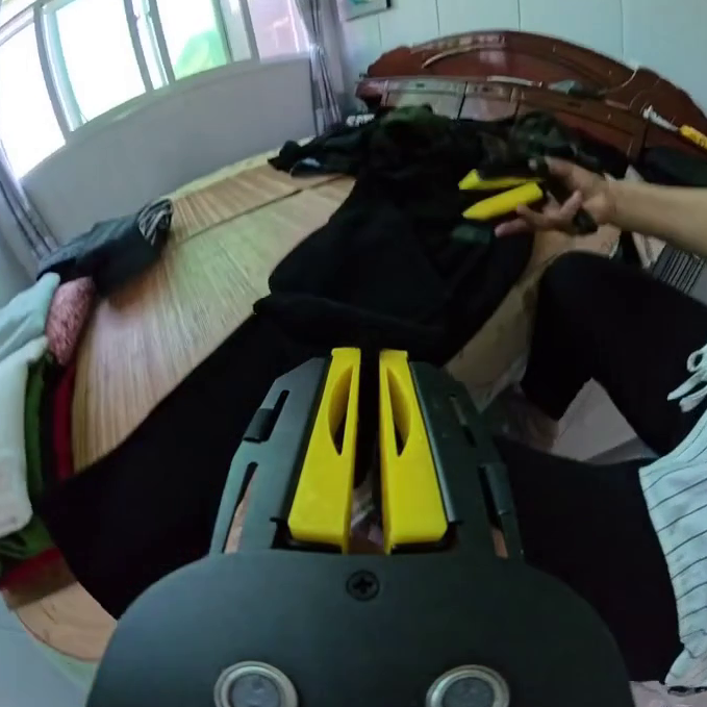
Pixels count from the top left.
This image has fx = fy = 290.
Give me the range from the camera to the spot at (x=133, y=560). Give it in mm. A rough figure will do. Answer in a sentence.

From where the picture was taken, the spot at (x=133, y=560) is about 293 mm away.

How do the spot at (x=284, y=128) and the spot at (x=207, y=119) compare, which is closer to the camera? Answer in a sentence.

Of the spot at (x=284, y=128) and the spot at (x=207, y=119), the shallower in depth is the spot at (x=207, y=119).

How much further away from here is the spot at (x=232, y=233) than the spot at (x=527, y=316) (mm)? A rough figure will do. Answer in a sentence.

The spot at (x=232, y=233) is farther from the camera than the spot at (x=527, y=316) by 306 mm.

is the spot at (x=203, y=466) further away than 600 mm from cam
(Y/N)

N

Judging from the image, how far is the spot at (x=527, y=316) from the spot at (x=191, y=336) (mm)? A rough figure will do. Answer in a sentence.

The real-world distance between the spot at (x=527, y=316) and the spot at (x=191, y=336) is approximately 723 mm.

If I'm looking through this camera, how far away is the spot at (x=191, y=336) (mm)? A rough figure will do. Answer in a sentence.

The range from the camera to the spot at (x=191, y=336) is 574 mm.

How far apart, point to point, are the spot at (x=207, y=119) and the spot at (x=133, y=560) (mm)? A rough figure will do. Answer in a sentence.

The spot at (x=207, y=119) and the spot at (x=133, y=560) sit about 3003 mm from each other.

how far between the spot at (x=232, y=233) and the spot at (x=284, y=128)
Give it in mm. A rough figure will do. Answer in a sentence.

The spot at (x=284, y=128) lies at a distance from the spot at (x=232, y=233) of about 2351 mm.

